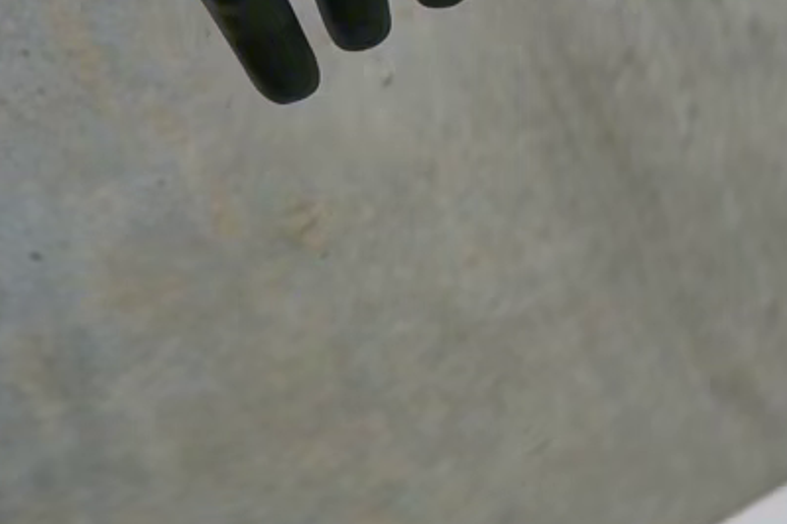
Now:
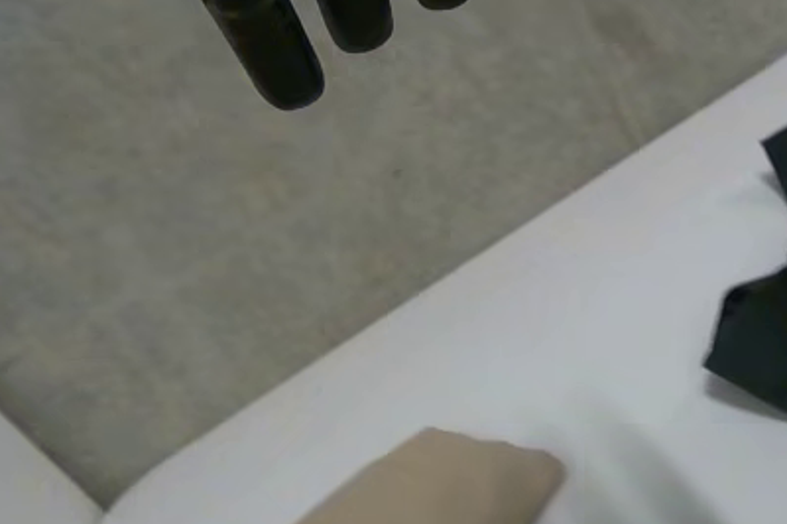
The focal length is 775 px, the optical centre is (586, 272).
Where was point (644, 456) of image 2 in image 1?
out of view
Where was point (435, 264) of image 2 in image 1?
out of view
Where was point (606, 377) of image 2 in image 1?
out of view
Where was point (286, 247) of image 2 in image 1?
out of view
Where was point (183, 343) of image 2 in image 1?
out of view
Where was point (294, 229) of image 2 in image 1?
out of view
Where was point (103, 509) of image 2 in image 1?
out of view
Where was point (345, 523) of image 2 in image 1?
out of view
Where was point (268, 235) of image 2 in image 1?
out of view
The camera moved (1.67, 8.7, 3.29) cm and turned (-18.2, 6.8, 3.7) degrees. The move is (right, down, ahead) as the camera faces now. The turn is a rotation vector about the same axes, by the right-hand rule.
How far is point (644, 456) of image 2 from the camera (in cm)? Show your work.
Match in image 1: out of view, so can't triangulate
Depth ~ 33.8 cm
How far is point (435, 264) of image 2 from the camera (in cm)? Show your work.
Match in image 1: out of view, so can't triangulate
Depth ~ 69.3 cm
